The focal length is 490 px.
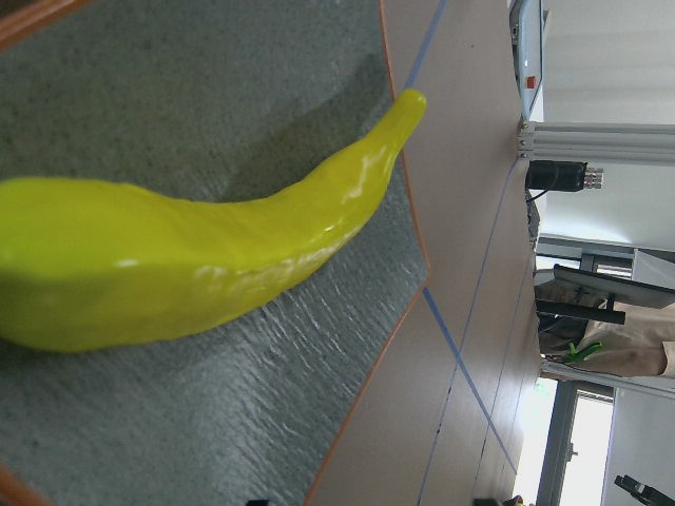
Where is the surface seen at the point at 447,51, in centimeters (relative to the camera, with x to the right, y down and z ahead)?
(10.4, -19.3, 46.2)

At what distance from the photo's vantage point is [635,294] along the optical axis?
54.07 inches

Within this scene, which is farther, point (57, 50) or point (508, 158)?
point (508, 158)

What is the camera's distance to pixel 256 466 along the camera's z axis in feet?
0.656

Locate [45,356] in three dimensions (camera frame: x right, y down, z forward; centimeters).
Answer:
(-7.3, 2.6, 12.3)

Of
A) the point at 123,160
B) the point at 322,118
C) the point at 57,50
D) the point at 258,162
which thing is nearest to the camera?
the point at 57,50

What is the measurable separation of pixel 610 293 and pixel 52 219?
160.6cm

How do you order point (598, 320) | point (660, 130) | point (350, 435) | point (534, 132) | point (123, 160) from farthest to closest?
point (598, 320) → point (534, 132) → point (660, 130) → point (350, 435) → point (123, 160)

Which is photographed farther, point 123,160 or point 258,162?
point 258,162

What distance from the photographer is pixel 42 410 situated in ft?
0.402

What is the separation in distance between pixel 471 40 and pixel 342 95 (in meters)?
0.381

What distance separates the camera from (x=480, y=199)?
654mm

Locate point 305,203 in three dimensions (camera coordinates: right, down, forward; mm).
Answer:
(-13, -20, 191)

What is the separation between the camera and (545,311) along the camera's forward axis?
1578mm

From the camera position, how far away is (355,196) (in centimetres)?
20.7

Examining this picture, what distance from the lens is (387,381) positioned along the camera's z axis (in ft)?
1.486

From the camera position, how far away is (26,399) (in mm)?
118

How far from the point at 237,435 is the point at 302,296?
6.5 cm

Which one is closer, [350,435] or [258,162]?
[258,162]

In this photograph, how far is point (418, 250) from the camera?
11.53 inches

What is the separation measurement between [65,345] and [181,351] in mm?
56

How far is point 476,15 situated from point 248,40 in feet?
1.459
